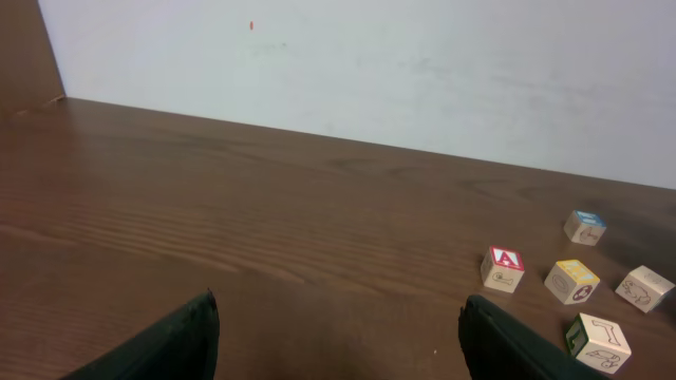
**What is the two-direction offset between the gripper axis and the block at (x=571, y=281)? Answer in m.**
right by 0.220 metres / down by 0.146 metres

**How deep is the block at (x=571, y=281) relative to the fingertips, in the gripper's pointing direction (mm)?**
181 millimetres

